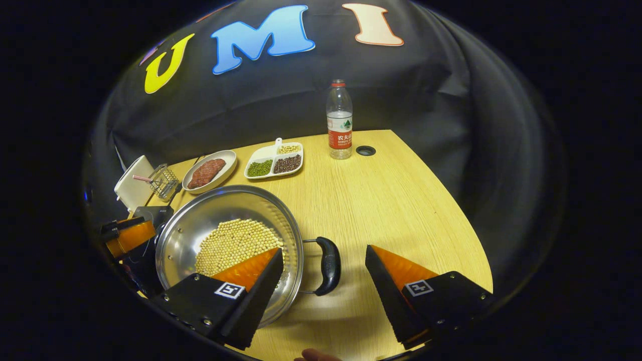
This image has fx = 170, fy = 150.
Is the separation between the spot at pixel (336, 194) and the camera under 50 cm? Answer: Yes
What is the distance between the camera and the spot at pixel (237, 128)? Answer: Around 48.9 cm
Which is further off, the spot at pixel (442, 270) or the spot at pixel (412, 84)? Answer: The spot at pixel (412, 84)
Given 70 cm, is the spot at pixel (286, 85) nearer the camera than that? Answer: Yes
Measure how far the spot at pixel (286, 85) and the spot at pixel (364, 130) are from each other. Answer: Around 31.0 cm
